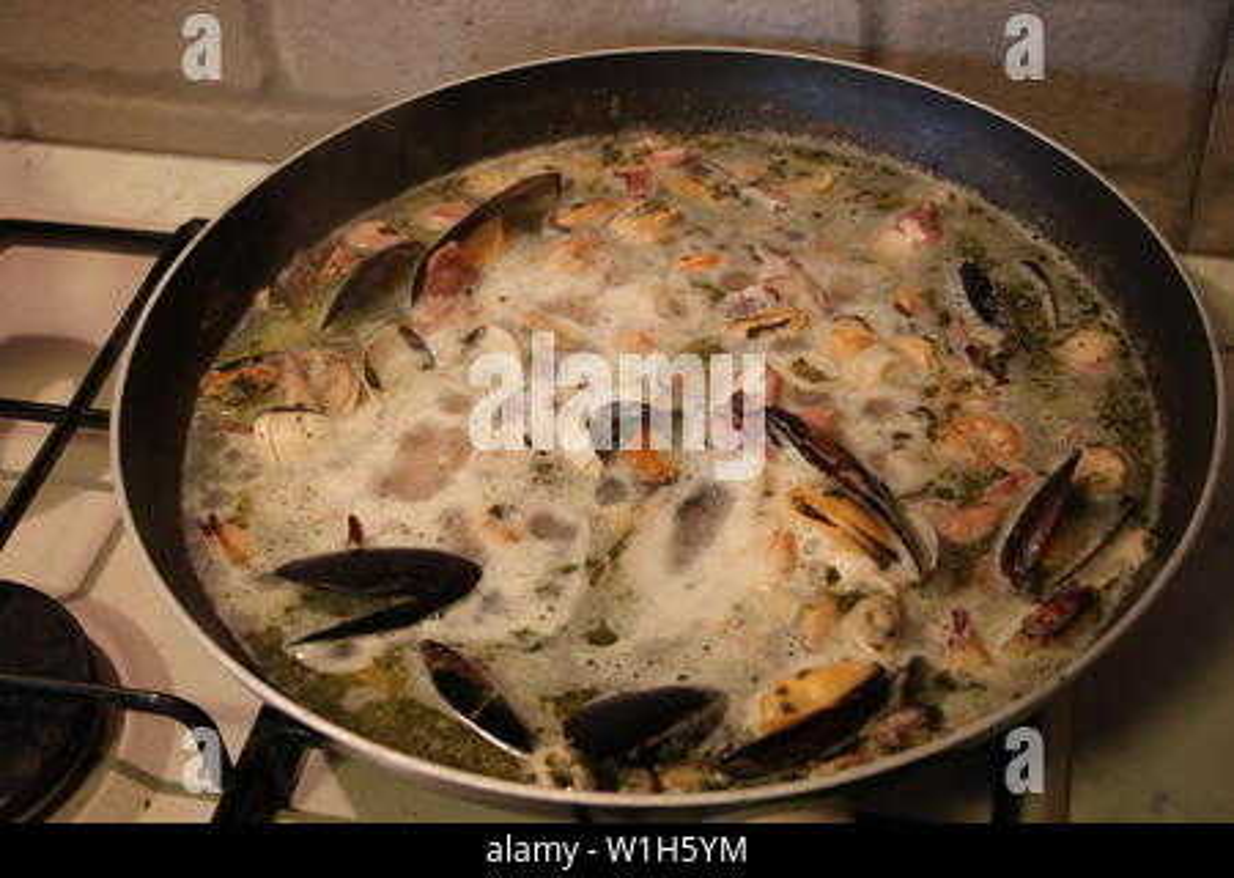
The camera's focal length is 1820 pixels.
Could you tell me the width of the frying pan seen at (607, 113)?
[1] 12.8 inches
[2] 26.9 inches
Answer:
1
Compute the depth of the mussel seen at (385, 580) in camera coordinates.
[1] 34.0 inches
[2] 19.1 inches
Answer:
2
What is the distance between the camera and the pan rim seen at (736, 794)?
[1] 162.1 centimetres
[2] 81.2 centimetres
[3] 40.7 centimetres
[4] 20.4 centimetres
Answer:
3
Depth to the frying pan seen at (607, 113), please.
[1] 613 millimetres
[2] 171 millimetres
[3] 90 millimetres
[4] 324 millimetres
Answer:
1
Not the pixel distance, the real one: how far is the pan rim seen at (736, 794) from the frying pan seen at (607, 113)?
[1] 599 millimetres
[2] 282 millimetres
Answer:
2
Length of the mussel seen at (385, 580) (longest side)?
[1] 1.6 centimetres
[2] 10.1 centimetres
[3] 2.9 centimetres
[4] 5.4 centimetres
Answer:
4
